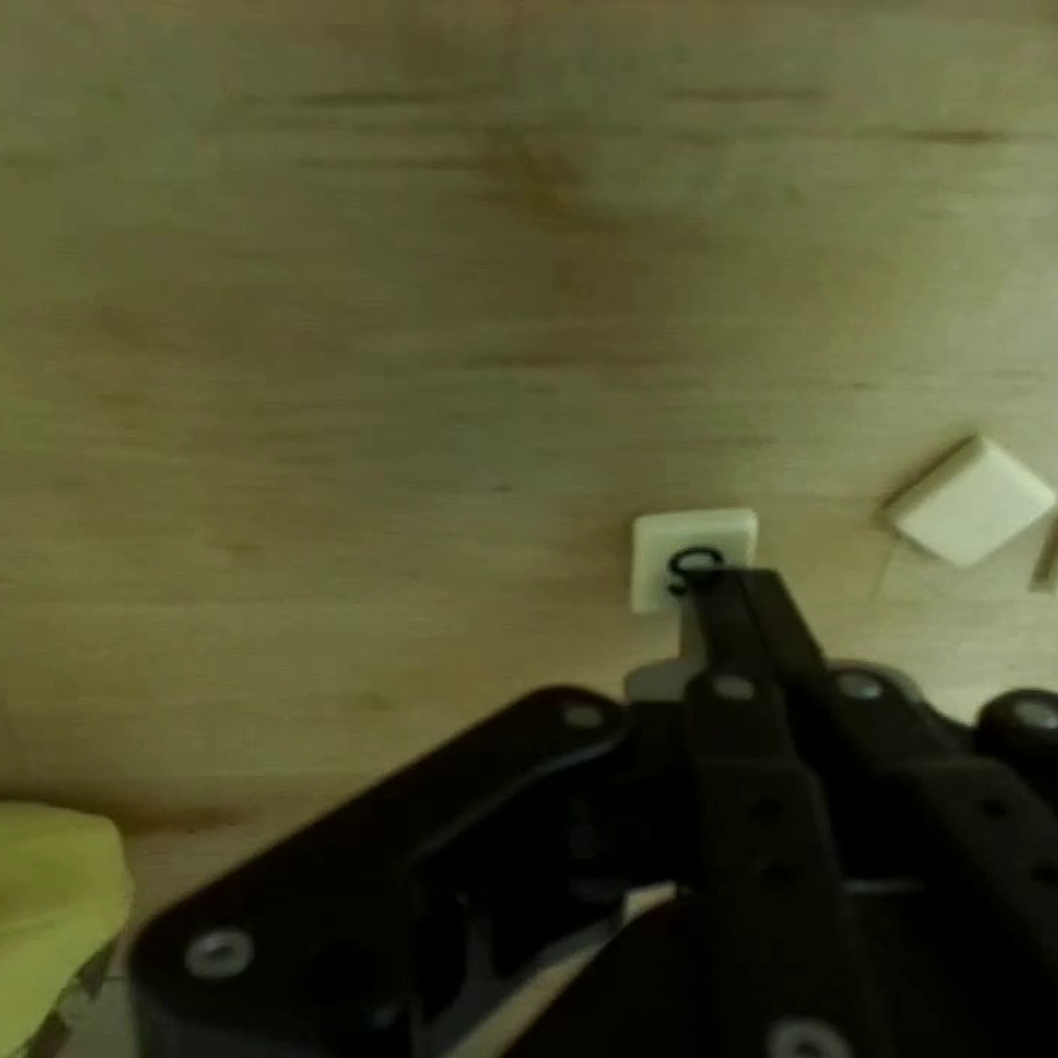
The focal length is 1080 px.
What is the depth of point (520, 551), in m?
0.167
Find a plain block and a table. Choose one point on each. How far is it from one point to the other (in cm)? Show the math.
Plain block: at (973, 501), depth ≈ 16.4 cm
Table: at (291, 441), depth ≈ 14.9 cm
Difference across the image ≈ 10.1 cm
Depth difference = 16.4 − 14.9 = 1.5 cm
Straight-line distance = √(difference across the image² + depth difference²) = √(10.1² + 1.5²) = 10.2 cm
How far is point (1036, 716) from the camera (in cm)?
11.9
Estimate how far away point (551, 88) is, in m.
0.119
